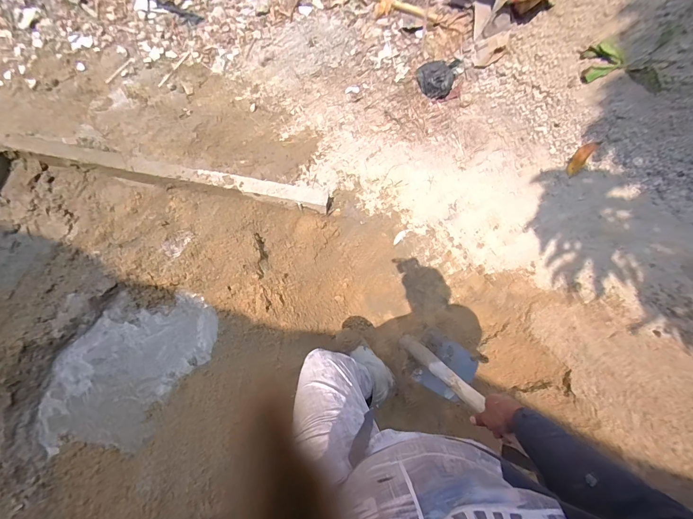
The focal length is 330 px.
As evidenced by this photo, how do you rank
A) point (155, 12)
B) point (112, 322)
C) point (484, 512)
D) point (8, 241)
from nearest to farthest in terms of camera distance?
point (484, 512) < point (112, 322) < point (8, 241) < point (155, 12)

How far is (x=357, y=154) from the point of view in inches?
63.54

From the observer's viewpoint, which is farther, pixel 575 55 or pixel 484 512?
pixel 575 55

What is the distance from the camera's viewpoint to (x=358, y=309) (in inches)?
56.23

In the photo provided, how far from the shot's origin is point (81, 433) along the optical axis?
3.636 ft

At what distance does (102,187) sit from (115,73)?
2.250ft

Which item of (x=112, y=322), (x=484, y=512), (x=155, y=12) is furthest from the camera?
(x=155, y=12)

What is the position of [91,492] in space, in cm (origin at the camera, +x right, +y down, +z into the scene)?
(-79.3, 72.7, 103.7)

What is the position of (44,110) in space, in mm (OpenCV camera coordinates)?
(-1534, -758, 1692)

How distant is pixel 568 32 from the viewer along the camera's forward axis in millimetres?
1548

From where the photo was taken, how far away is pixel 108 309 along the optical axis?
3.965 ft

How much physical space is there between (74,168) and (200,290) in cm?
98.9

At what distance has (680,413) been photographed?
106.2 centimetres

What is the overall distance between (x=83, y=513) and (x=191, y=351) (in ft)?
1.74

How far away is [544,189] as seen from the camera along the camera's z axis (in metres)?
1.55

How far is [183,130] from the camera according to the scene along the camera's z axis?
1.66m

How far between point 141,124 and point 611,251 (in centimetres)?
231.0

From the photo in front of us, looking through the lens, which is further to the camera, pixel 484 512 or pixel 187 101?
pixel 187 101

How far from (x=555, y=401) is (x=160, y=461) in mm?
1281

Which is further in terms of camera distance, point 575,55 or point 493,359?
point 575,55

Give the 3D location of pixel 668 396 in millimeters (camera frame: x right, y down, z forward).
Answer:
(1073, 458, 1111)

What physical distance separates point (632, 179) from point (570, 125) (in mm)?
386

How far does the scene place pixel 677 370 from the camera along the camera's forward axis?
3.969 ft
